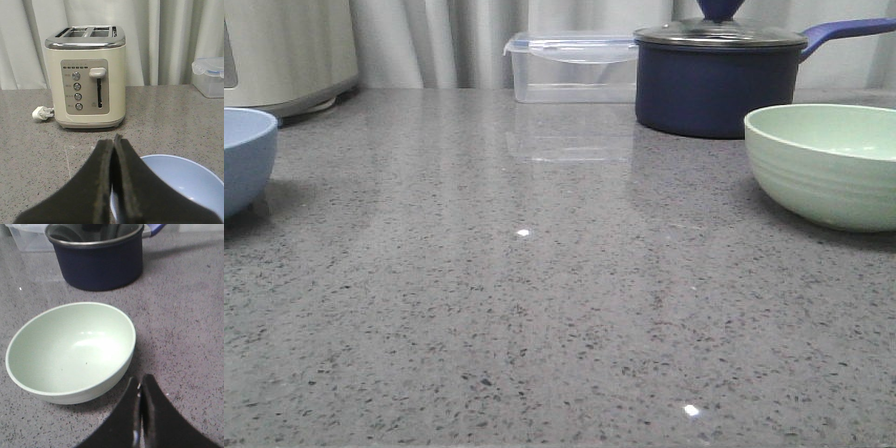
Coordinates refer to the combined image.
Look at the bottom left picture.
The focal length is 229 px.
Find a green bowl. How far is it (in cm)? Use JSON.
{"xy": [71, 350], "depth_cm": 30.9}
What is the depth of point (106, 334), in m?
0.308
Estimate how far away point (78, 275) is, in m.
0.394
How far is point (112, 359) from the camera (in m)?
0.294
